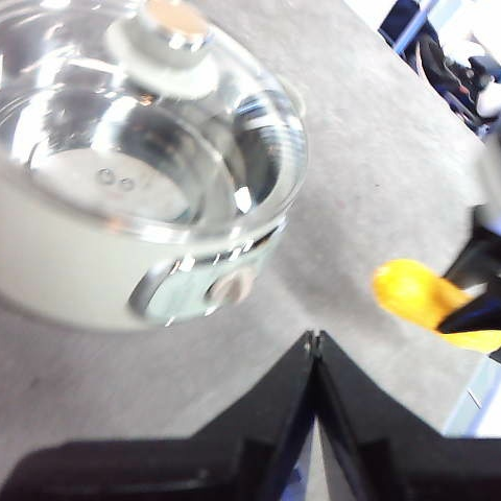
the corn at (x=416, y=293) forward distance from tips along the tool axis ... 0.215 m
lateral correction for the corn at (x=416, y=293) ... Right
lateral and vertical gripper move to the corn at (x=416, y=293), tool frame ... Right by 0.079 m, then down by 0.087 m
